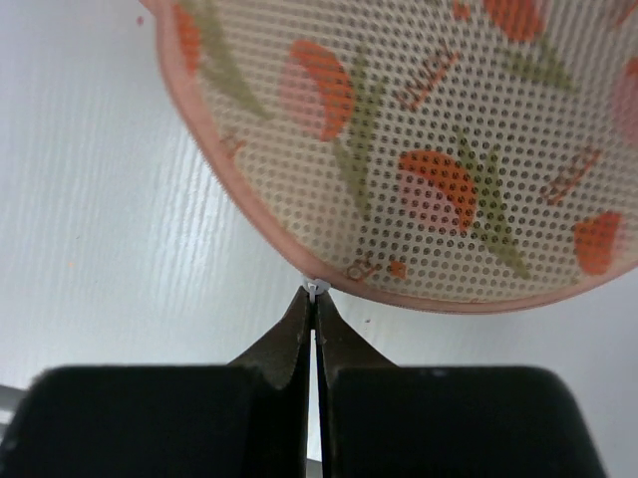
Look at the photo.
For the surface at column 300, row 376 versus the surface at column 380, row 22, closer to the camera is the surface at column 300, row 376.
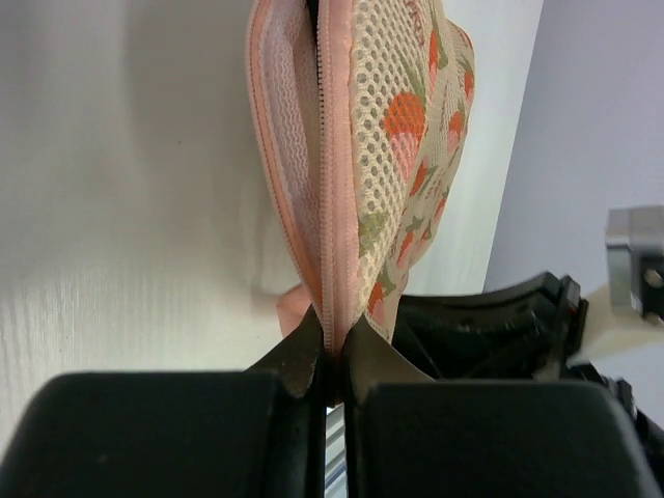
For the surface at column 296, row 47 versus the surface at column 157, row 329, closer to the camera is the surface at column 296, row 47.
